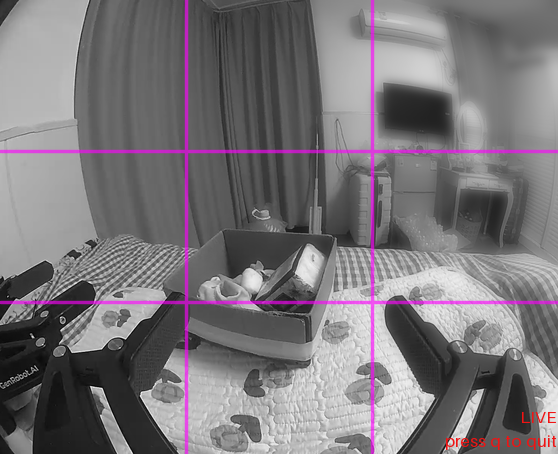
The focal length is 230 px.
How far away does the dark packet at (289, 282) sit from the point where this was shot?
roughly 30.4 cm
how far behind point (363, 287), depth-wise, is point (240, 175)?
roughly 181.2 cm
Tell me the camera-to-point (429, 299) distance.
roughly 34.2 cm
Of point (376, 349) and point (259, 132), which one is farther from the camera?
point (259, 132)
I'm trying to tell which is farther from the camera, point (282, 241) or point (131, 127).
point (131, 127)
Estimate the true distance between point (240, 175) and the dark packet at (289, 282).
roughly 203.6 cm
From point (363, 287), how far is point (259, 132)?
roughly 199.3 cm
